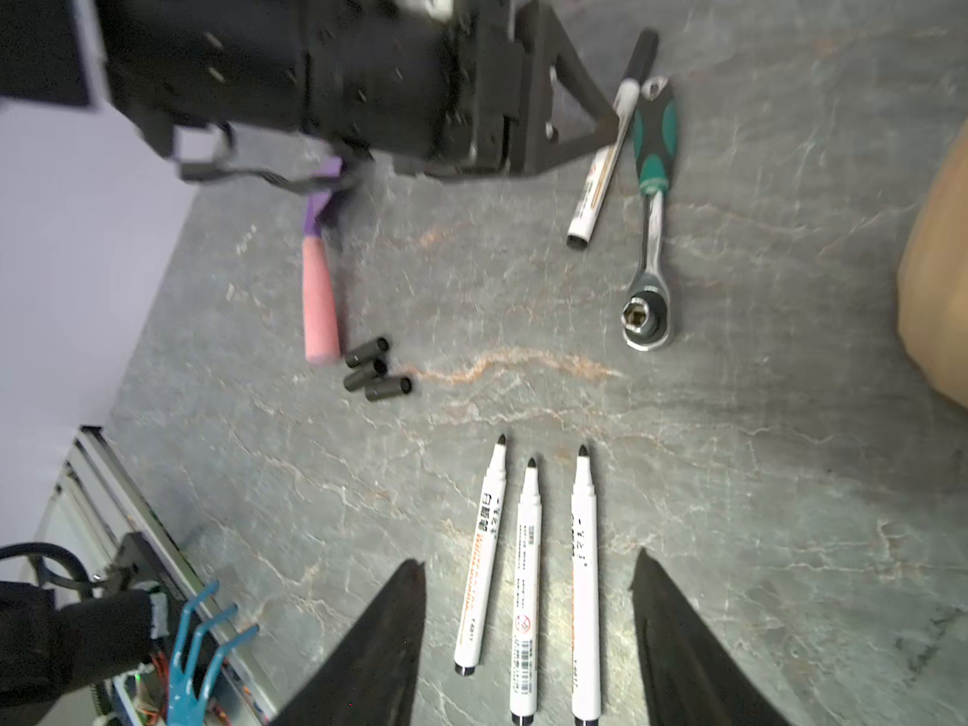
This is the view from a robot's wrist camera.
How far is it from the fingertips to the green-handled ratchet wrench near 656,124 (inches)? About 9.4 inches
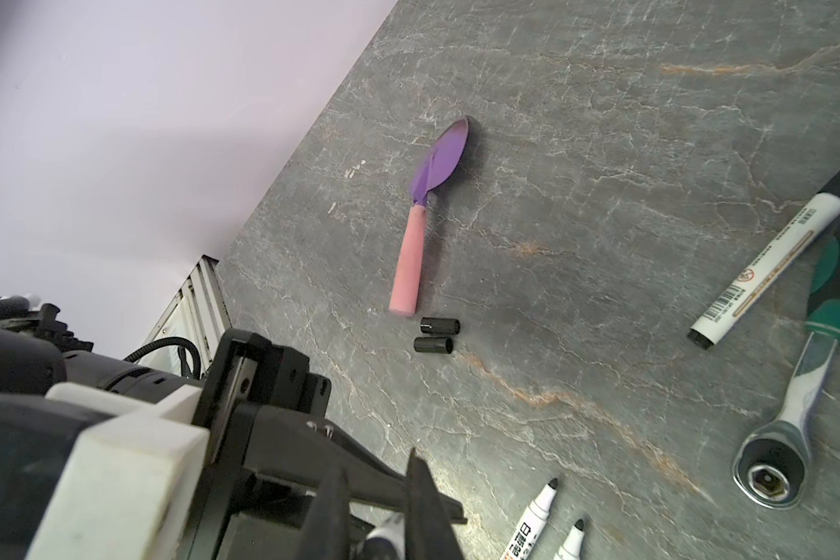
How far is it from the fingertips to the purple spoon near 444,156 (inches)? About 13.7 inches
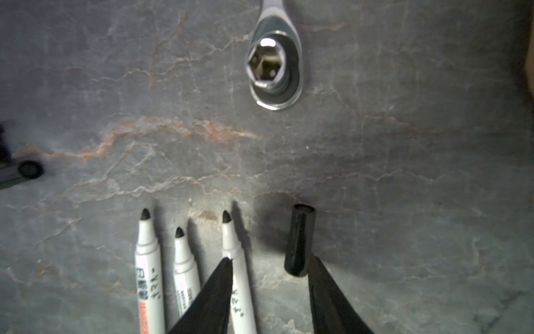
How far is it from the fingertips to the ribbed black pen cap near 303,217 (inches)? About 1.2 inches
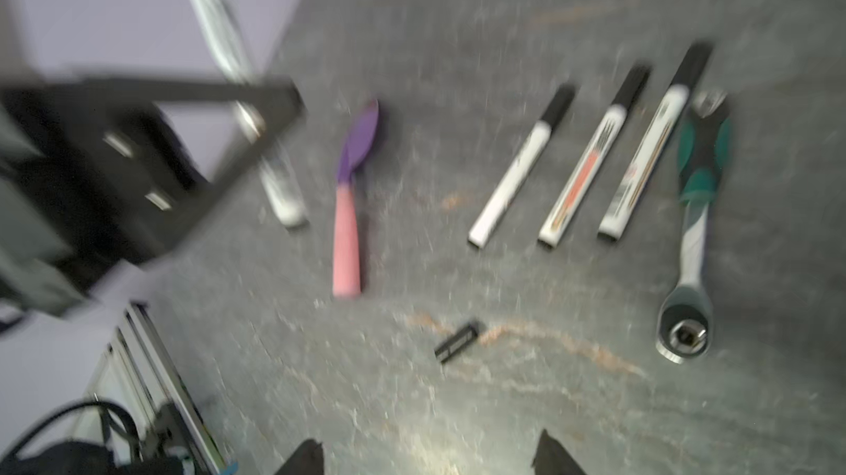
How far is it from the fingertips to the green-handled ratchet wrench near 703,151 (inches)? About 9.1 inches
